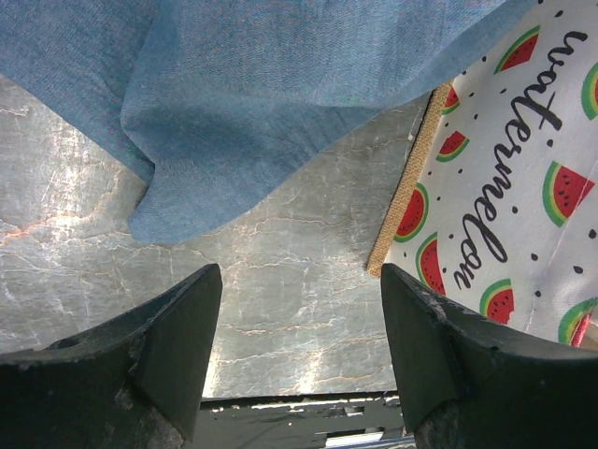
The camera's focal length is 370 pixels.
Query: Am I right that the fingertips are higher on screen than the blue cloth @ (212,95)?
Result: No.
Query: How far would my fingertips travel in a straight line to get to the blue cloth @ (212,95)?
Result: It's 10.3 cm.
